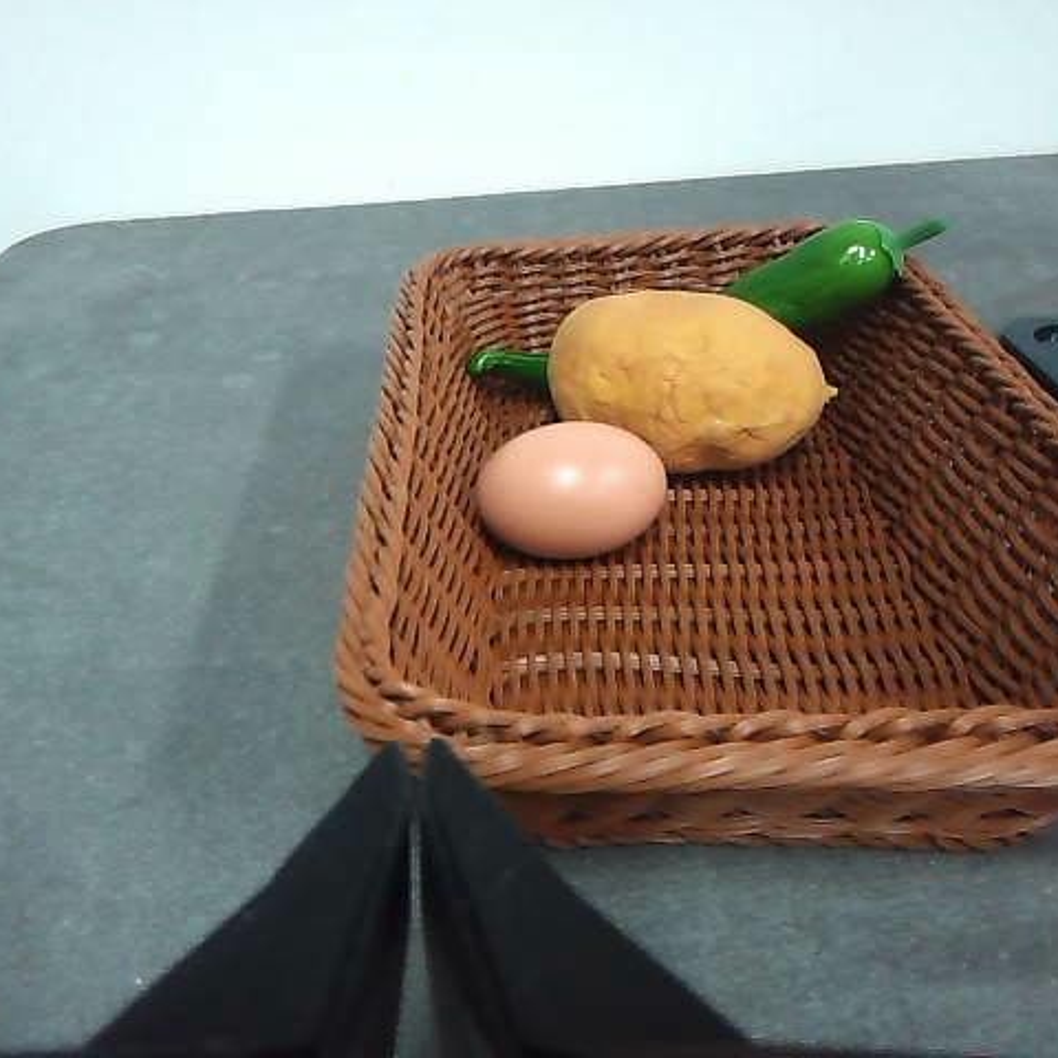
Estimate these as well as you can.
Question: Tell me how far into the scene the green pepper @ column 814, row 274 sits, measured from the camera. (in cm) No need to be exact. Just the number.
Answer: 37

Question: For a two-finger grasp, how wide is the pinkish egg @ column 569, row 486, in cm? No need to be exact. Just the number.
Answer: 6

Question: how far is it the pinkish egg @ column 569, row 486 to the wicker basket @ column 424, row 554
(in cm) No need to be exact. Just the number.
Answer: 6

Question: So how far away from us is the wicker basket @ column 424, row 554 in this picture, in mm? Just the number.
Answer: 271

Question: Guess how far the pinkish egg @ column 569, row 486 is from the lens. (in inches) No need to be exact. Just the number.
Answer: 12

